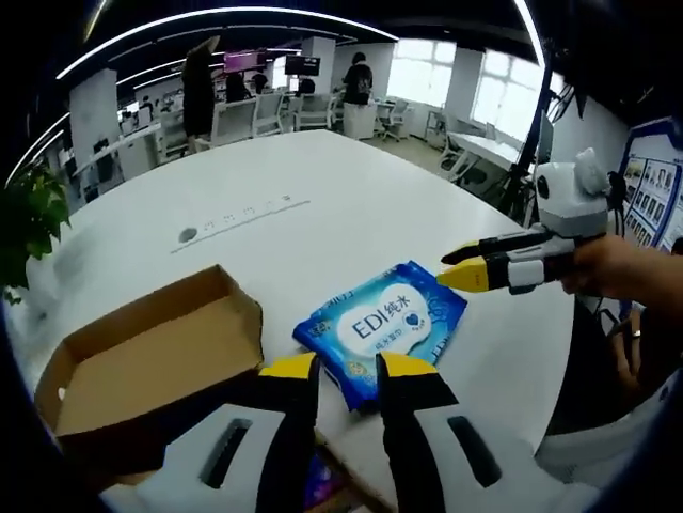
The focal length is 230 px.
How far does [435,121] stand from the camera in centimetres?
401.4

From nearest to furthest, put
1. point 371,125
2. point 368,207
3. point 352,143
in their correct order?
point 368,207, point 352,143, point 371,125

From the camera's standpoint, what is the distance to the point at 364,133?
357.7 centimetres

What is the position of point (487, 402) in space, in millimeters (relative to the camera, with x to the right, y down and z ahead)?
(156, 167, 179)

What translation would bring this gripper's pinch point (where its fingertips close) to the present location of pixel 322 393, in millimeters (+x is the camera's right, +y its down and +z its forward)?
(-23, 84, 63)

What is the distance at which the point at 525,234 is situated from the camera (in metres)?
0.182

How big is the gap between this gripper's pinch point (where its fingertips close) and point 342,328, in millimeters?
88

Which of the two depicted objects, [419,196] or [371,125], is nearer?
[419,196]

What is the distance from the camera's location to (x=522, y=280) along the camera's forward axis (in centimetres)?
13.8

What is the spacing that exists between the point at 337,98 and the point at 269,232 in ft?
11.518

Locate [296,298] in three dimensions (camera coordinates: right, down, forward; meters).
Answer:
(-0.065, 0.054, 0.268)

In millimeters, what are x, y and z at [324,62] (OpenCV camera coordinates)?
(-676, -5305, 4546)

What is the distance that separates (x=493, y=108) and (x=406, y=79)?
2174 mm

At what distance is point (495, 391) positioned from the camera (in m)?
0.188

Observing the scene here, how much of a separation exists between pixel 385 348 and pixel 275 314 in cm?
13.1

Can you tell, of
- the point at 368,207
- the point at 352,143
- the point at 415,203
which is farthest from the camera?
the point at 352,143

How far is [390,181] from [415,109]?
5.028 metres

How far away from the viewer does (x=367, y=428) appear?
0.540 feet

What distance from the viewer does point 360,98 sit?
114.89 inches

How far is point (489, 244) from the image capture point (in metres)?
0.207

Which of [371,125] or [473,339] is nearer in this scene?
[473,339]

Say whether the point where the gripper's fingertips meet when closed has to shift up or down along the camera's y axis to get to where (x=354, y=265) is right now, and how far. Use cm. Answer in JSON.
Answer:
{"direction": "up", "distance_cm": 3.5}

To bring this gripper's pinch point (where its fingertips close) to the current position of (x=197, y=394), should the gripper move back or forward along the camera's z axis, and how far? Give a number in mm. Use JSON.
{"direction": "back", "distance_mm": 26}

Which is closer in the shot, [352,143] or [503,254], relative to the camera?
[503,254]

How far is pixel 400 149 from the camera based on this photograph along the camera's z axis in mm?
3657

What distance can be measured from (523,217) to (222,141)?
2.692m

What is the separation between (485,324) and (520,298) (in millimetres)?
112
